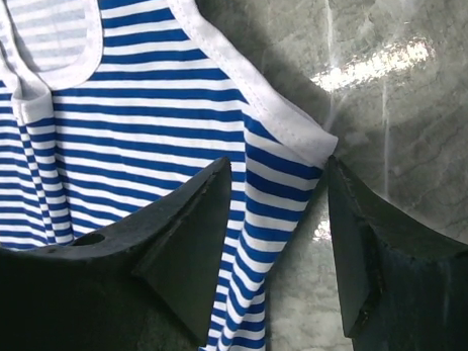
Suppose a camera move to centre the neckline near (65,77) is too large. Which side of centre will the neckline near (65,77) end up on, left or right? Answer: right
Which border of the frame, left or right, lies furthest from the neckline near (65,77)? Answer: right
